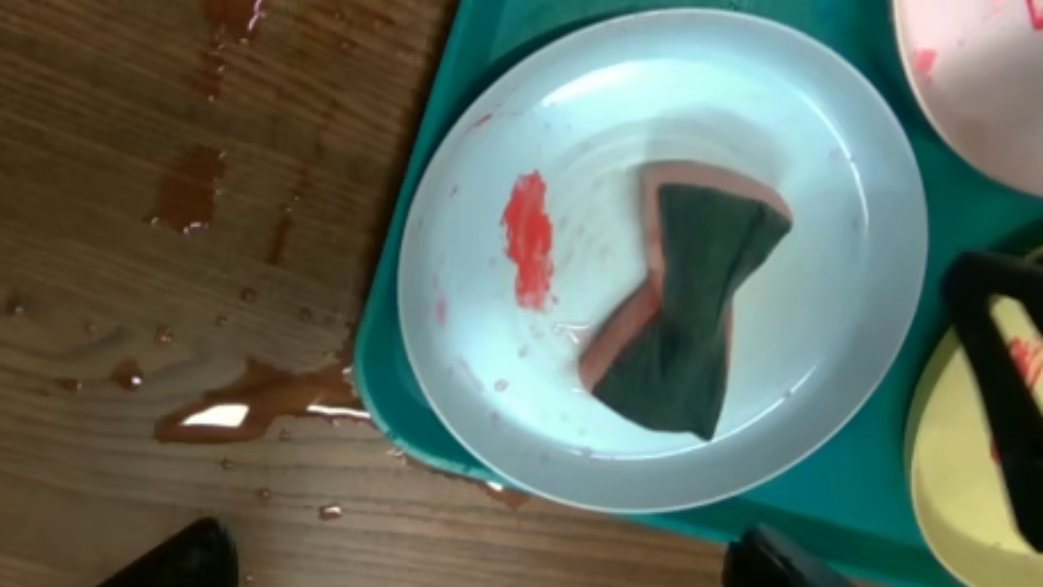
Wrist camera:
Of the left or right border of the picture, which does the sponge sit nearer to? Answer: Right.
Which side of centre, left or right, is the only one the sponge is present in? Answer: Right.
